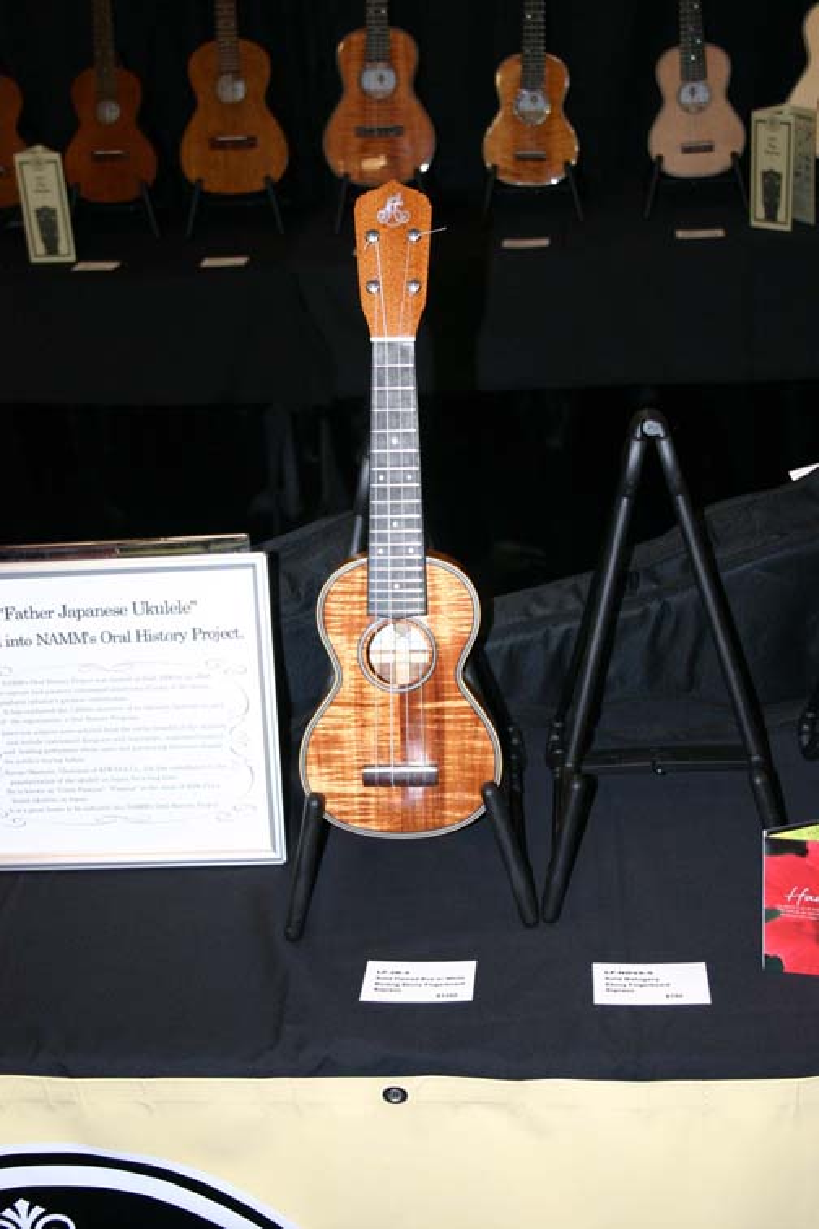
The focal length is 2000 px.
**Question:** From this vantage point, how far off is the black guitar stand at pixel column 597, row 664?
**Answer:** The depth is 1.62 meters.

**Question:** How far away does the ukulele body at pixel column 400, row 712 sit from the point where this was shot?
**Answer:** About 1.63 meters.

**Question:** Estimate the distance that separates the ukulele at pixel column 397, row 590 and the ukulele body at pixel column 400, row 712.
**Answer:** Around 0.11 meters, point to point.

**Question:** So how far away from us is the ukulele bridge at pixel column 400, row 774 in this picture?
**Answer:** 1.64 meters.

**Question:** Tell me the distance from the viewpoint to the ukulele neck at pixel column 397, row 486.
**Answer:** Roughly 1.59 meters.

